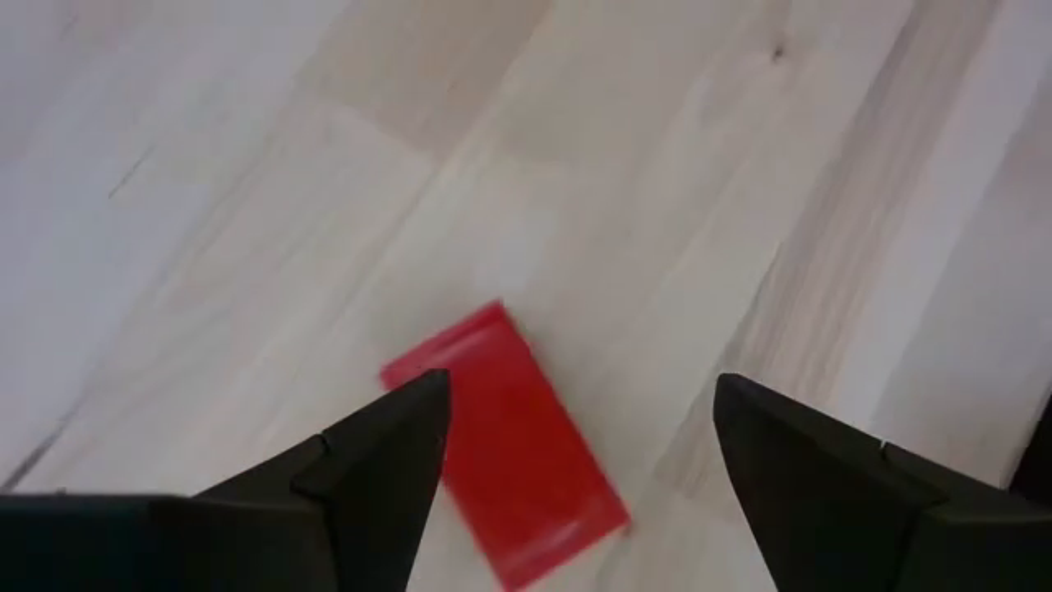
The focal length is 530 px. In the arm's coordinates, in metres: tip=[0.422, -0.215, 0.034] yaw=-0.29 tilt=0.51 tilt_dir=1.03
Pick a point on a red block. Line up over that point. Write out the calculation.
Red block: pixel (538, 502)
Where the gripper would land: (560, 392)
Error right in the picture ≈ -0.006 m
Error up in the picture ≈ -0.027 m
Picture right, in the arm's axes = (cos(yaw), sin(yaw)) = (cos(-0.29), sin(-0.29)) = (0.958, -0.286)
Picture up, in the arm's axes = (-sin(yaw), cos(yaw)) = (0.286, 0.958)
Move = error right × picture right + error up × picture up = -0.006 × (0.958, -0.286) + (-0.027) × (0.286, 0.958) = (-0.013, -0.024) m
Goal = tip + move = (0.422, -0.215) + (-0.013, -0.024) = (0.409, -0.239) m
Distance to move = √((-0.013)² + (-0.024)²) = 0.027 m
Lined up before moving (within 0.02 m)? 0.027 ≥ 0.02, so no
